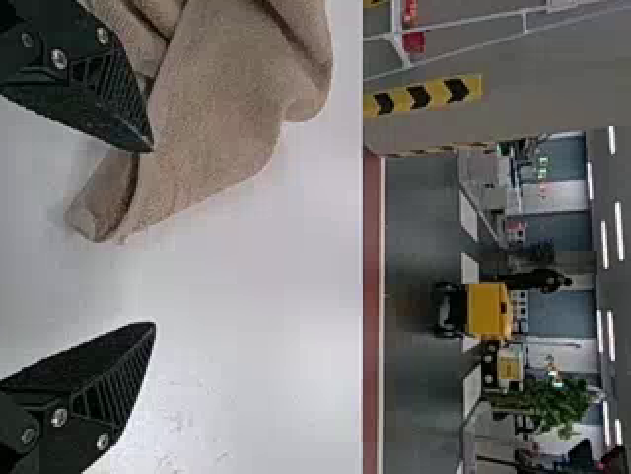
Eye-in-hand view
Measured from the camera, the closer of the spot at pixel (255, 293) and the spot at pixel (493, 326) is the spot at pixel (255, 293).
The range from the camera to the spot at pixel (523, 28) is 1.84 metres.
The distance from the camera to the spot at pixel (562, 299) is 13.29 metres.
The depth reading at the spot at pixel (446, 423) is 4.91 metres.
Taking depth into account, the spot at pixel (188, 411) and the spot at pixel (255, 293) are 0.11 metres apart.
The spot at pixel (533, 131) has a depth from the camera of 2.52 metres.
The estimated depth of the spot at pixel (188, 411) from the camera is 0.29 metres.
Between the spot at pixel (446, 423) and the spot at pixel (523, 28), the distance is 4.36 metres.
